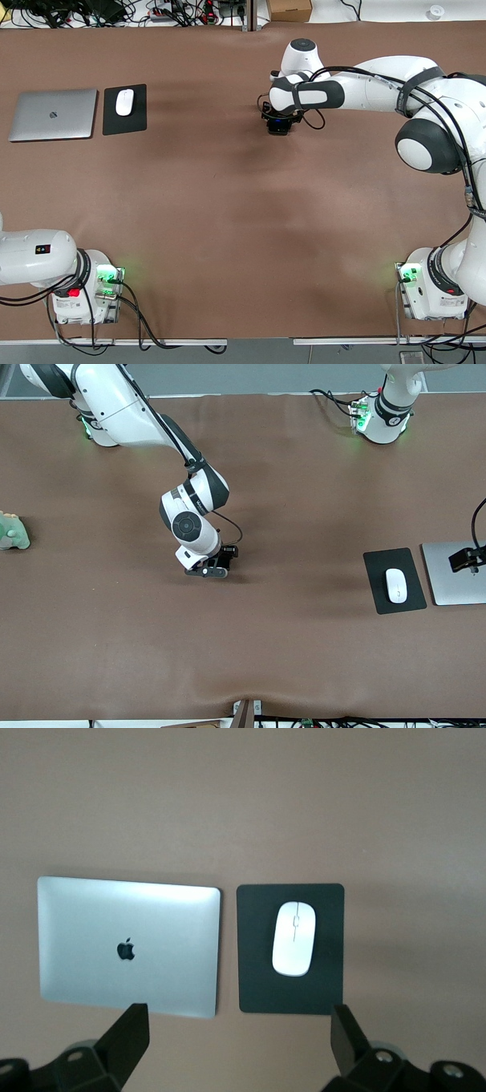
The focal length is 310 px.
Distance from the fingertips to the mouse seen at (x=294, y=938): 31 centimetres.
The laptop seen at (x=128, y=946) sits 39 centimetres from the gripper's fingertips.
